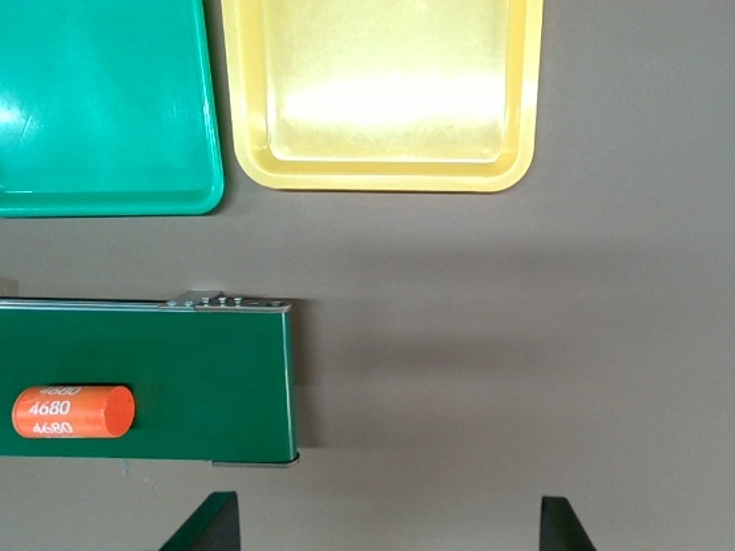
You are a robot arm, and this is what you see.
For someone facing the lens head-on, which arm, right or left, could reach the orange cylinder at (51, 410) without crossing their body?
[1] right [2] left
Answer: 1
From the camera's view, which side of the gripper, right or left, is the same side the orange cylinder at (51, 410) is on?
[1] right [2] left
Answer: 2
